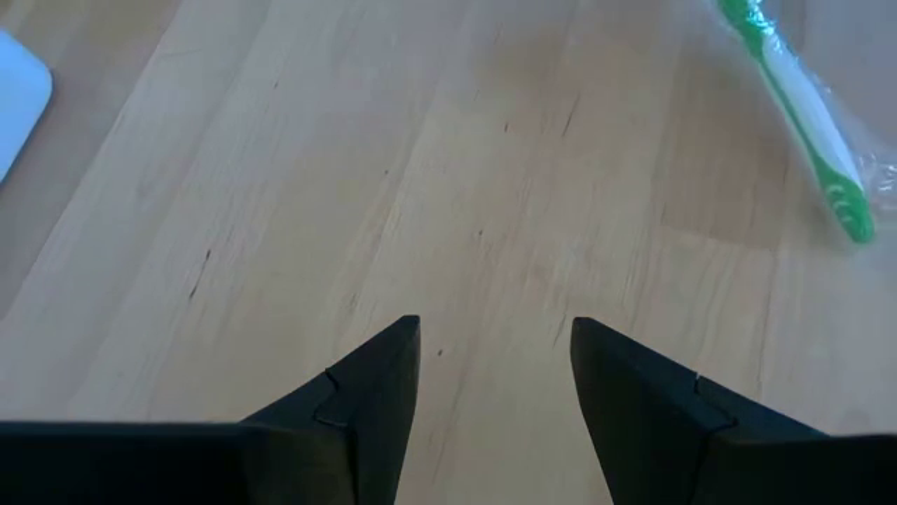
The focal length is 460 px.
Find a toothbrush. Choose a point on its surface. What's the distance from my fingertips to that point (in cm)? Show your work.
Where the fingertips would meet: at (494, 336), depth ≈ 11.0 cm
Toothbrush: at (817, 135), depth ≈ 16.8 cm
Ahead = object depth - fingertip depth = 16.8 - 11.0 = 5.8 cm
Right of the fingertips ≈ 12.7 cm
Down from the fingertips ≈ -6.5 cm
Straight-line distance = sqrt(ahead^2 + right^2 + down^2) = sqrt(5.8^2 + 12.7^2 + (-6.5)^2) = 15.4 cm
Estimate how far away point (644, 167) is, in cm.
17.5
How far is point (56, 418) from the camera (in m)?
0.174
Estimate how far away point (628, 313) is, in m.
0.159
